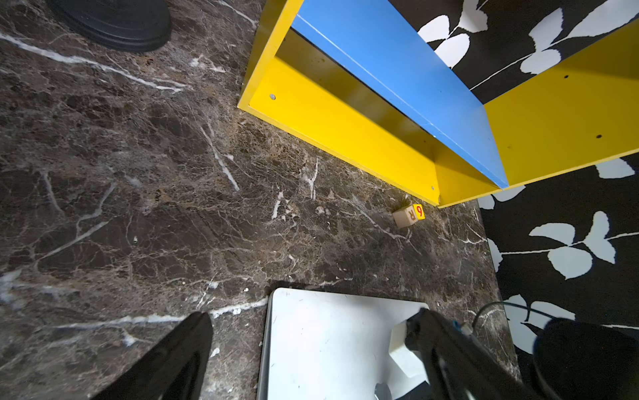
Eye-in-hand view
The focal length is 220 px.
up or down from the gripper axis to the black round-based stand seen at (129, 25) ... up
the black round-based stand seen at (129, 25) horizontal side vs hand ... left
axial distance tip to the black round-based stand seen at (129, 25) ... 230mm
